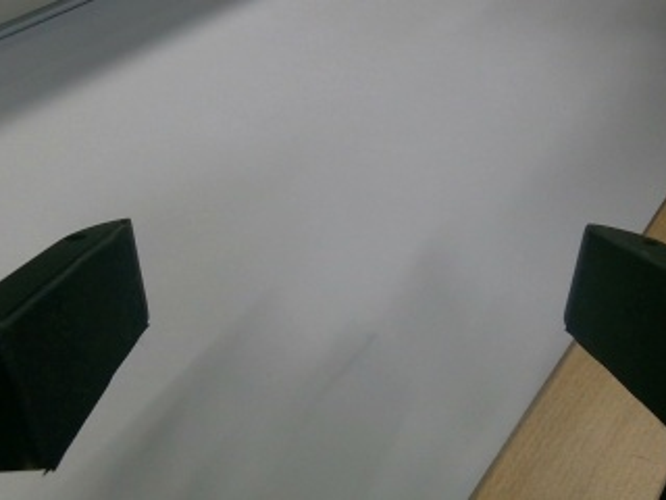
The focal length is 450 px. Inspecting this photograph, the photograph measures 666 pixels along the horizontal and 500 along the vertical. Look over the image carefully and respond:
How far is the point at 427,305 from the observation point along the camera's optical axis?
13.9 centimetres

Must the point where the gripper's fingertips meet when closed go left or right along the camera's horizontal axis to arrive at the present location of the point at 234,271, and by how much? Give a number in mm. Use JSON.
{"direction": "left", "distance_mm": 38}

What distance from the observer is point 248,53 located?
19.3 cm

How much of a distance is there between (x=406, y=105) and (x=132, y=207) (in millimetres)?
114

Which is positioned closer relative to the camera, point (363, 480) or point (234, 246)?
point (363, 480)

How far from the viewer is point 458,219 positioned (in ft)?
0.520

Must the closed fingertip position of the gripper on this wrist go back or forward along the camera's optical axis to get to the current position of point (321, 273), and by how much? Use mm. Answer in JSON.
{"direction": "forward", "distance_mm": 28}

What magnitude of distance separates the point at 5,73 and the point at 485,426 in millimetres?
212

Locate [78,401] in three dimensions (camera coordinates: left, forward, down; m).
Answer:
(0.040, 0.069, 0.024)

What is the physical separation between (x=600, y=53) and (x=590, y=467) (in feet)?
0.632

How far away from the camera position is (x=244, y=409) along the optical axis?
0.117m

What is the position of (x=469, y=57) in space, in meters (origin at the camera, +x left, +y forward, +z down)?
(-0.063, 0.208, -0.089)

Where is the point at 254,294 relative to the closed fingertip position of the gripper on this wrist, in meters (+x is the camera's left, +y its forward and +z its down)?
(0.031, 0.022, 0.007)

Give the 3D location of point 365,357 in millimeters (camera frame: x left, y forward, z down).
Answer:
(-9, 128, 30)

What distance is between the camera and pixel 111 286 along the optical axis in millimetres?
76

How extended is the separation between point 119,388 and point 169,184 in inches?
2.72

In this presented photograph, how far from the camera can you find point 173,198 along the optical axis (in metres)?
0.150

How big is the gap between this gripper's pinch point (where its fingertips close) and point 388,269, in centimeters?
3.3

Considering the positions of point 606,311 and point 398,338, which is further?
point 398,338

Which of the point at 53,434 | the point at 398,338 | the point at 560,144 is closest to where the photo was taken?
the point at 53,434

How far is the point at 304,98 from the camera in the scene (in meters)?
0.182

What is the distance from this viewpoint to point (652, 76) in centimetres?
21.5

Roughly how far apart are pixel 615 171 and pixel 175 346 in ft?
0.573

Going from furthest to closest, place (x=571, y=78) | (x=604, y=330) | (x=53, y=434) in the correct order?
1. (x=571, y=78)
2. (x=604, y=330)
3. (x=53, y=434)

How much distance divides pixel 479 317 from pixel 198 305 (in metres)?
0.085

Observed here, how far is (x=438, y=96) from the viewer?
0.191m

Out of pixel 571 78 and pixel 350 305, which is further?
pixel 571 78
